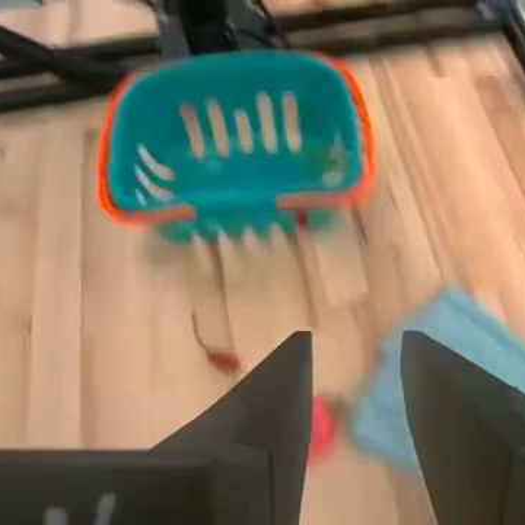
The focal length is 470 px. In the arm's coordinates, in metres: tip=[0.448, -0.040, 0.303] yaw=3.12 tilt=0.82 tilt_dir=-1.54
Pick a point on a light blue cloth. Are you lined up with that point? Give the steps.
Light blue cloth: at (454, 320)
Spot straight below the gripper: (351, 455)
Gap right in the picture ≈ 0.097 m
Gap up in the picture ≈ 0.113 m
Picture right, in the arm's axes = (cos(yaw), sin(yaw)) = (cos(3.12), sin(3.12)) = (-1.000, 0.022)
Picture up, in the arm's axes = (-sin(yaw), cos(yaw)) = (-0.022, -1.000)
Move = gap right · picture right + gap up · picture up = 0.097 · (-1.000, 0.022) + 0.113 · (-0.022, -1.000) = (-0.099, -0.111) m
New position = tip + move = (0.448, -0.040) + (-0.099, -0.111) = (0.349, -0.151) m
Distance to move = √((-0.099)² + (-0.111)²) = 0.149 m
Lined up (within 0.02 m)? 0.149 ≥ 0.02, so no
